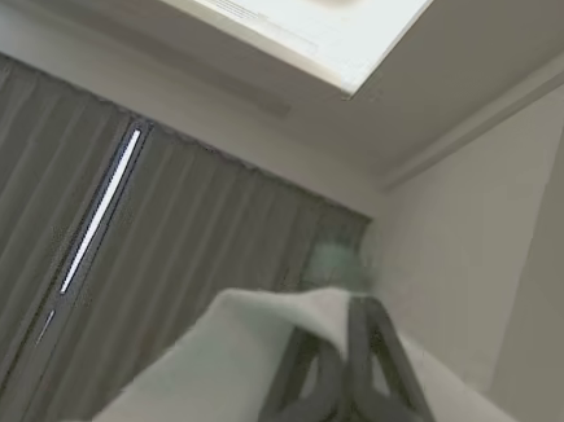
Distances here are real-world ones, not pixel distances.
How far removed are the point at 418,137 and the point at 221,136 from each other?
45.69 inches

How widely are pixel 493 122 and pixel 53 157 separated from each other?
2.342m

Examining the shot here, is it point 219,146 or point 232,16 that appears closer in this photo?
point 232,16

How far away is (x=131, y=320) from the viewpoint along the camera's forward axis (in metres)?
3.518

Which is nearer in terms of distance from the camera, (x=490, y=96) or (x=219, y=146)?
(x=490, y=96)

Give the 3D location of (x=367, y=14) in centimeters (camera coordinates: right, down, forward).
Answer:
(37.5, -85.0, 279.8)

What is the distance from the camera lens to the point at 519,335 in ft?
6.319

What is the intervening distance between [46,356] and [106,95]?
57.87 inches

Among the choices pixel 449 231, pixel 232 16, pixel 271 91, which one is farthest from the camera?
pixel 271 91

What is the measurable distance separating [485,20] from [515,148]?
0.499m

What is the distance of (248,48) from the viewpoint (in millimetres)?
3258

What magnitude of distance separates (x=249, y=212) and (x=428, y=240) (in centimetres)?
126.1

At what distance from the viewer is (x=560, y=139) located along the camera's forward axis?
2.123 meters

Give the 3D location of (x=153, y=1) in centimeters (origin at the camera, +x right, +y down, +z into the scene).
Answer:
(-61.1, -100.6, 320.6)

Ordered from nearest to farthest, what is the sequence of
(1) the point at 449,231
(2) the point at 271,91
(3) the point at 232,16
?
(1) the point at 449,231
(3) the point at 232,16
(2) the point at 271,91

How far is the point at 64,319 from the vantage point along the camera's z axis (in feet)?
11.318

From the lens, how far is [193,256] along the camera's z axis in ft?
12.036

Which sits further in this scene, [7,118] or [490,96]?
[7,118]

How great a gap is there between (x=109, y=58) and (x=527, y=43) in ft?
7.667

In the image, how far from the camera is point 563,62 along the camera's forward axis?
7.468 ft

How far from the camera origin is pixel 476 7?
2367mm

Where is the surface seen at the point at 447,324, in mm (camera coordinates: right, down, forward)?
(629, 430, 2337)

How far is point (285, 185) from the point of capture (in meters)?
3.883
